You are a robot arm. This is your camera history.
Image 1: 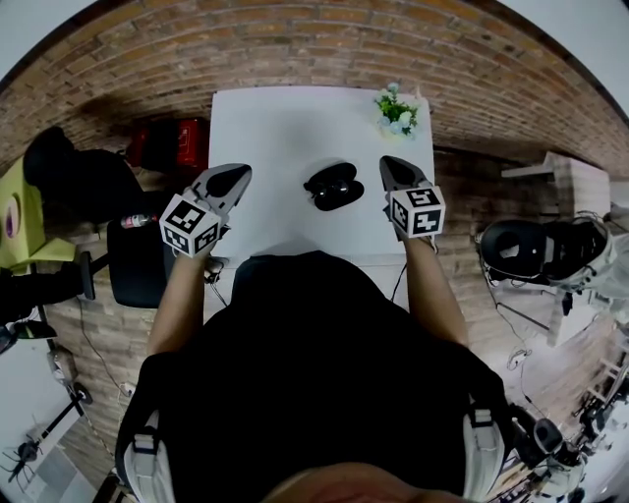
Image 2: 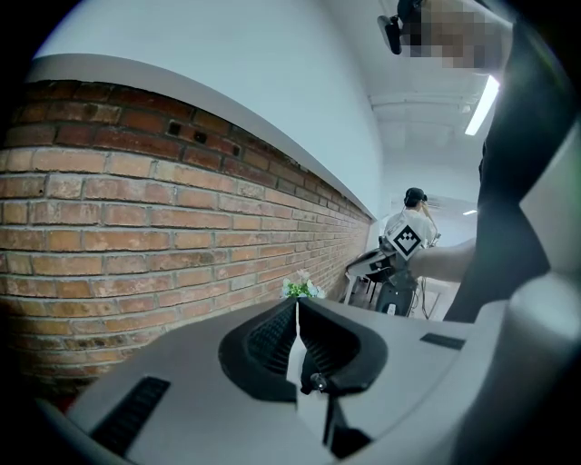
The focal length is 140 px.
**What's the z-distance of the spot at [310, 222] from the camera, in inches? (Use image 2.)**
about 31.7 inches

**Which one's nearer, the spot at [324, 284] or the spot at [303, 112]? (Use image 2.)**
the spot at [303, 112]

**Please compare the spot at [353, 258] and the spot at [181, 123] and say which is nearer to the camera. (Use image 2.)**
the spot at [181, 123]

